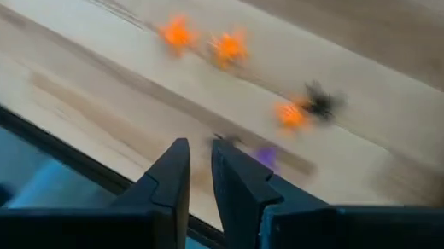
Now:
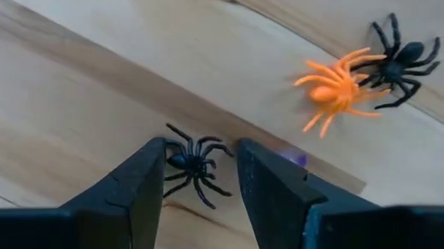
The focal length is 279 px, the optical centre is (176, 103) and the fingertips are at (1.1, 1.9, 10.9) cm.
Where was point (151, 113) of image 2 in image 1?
[202, 125]
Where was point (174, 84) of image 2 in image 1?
[214, 113]
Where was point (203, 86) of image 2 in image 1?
[228, 114]
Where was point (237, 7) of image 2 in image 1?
[242, 80]
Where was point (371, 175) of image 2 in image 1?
[320, 161]
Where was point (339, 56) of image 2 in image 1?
[292, 100]
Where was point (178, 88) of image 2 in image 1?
[216, 114]
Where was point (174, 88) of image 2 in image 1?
[214, 114]
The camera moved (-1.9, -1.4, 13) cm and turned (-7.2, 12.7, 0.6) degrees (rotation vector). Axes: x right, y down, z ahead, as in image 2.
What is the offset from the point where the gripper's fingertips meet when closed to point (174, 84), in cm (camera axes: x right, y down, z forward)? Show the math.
Match in image 1: (214, 113)
Lens distortion: small
Corrected for the turn = (214, 113) rotated by (7.2, -12.7, -0.6) degrees = (152, 78)
Disparity in x = 152 − 174 = -22 px
Pixels from centre = 152 − 176 = -24 px
Depth = (focal length × move right − pixels from centre × move ahead) / disparity = (279 × (-1.9) − (-24) × 13) / (-22) = (-530.1 − (-312)) / (-22) = -218.1 / (-22) = 9.9 cm
Right of the camera = (x − centre x) × depth / focal length = (174 − 176) × 9.9 / 279 = -0.1 cm
Down from the camera = (y − centre y) × depth / focal length = (84 − 103) × 9.9 / 279 = -0.7 cm
From the fingertips = (right, down, depth) − fingertips = (-0.1, -0.7, 9.9) − (1.1, 1.9, 10.9) = (-1.2, -2.6, -1.0) cm
Is that point where the fingertips would close? no
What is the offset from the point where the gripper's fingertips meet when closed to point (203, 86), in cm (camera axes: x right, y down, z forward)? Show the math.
Match in image 1: (228, 114)
Lens distortion: small
Corrected for the turn = (228, 114) rotated by (7.2, -12.7, -0.6) degrees = (165, 79)
Disparity in x = 165 − 203 = -38 px
Pixels from centre = 165 − 176 = -11 px
Depth = (focal length × move right − pixels from centre × move ahead) / disparity = (279 × (-1.9) − (-11) × 13) / (-38) = (-530.1 − (-143)) / (-38) = -387.1 / (-38) = 10.2 cm
Right of the camera = (x − centre x) × depth / focal length = (203 − 176) × 10.2 / 279 = 1.0 cm
Down from the camera = (y − centre y) × depth / focal length = (86 − 103) × 10.2 / 279 = -0.6 cm
From the fingertips = (right, down, depth) − fingertips = (1.0, -0.6, 10.2) − (1.1, 1.9, 10.9) = (-0.1, -2.5, -0.7) cm
Is that point where the fingertips would close? no
